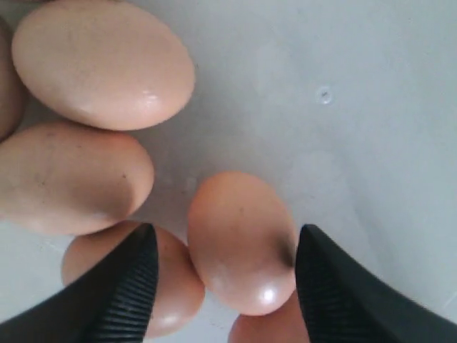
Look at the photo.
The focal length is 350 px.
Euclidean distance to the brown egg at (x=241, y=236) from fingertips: 0.7 centimeters.
